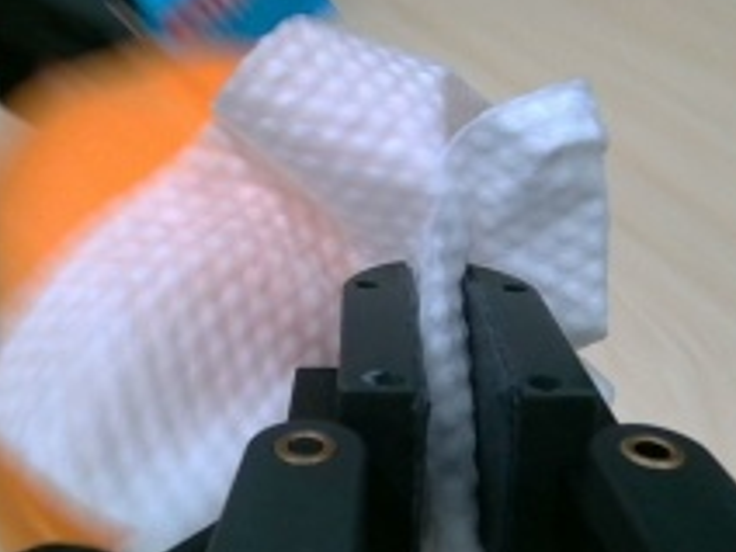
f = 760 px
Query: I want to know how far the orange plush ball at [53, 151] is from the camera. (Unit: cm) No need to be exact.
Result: 13 cm
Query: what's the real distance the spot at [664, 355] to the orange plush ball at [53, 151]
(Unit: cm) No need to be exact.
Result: 19 cm
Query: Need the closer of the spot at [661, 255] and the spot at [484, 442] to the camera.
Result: the spot at [484, 442]
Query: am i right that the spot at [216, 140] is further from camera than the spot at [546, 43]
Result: no
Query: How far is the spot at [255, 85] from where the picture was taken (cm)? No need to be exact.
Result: 12 cm
